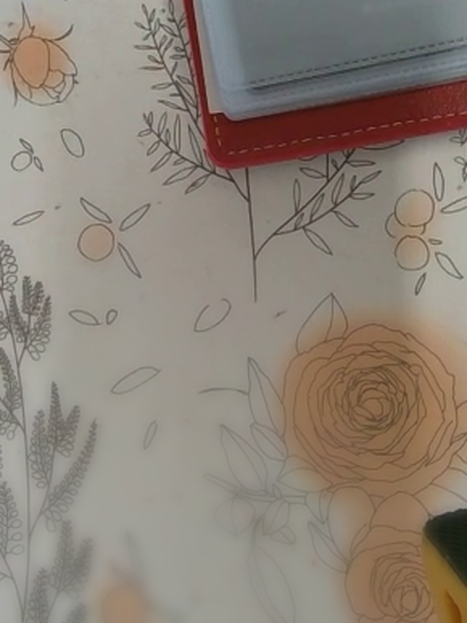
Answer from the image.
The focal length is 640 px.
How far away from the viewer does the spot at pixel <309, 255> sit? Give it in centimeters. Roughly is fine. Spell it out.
fifteen centimetres
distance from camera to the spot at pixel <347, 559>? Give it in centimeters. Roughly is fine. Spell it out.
sixteen centimetres
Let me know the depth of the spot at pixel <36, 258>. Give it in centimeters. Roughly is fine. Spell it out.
sixteen centimetres
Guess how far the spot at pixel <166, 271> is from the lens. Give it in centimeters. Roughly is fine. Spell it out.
sixteen centimetres
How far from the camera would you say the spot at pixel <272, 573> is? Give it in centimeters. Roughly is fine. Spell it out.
sixteen centimetres
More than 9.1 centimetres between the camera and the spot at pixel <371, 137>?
yep
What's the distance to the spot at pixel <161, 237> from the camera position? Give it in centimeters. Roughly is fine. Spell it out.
fifteen centimetres
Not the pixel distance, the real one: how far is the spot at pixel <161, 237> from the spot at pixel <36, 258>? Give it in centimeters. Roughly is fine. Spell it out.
three centimetres
